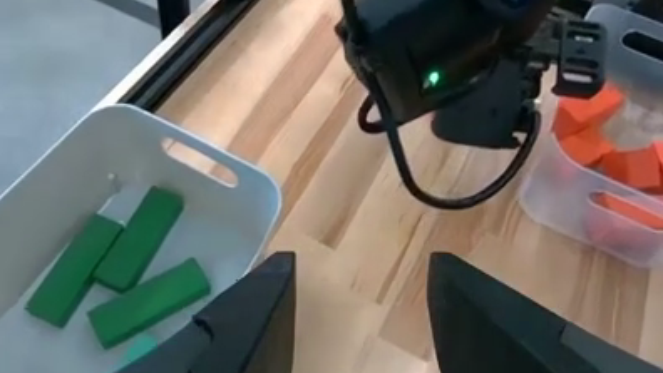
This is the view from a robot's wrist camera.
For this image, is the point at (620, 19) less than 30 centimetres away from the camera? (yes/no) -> no
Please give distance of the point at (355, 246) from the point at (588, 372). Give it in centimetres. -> 33.7 centimetres
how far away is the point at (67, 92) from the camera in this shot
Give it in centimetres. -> 148.6 centimetres
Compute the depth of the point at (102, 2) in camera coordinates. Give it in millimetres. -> 1695 millimetres
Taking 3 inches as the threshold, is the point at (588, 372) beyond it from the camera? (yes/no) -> no
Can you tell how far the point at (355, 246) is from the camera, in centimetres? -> 39.9 centimetres
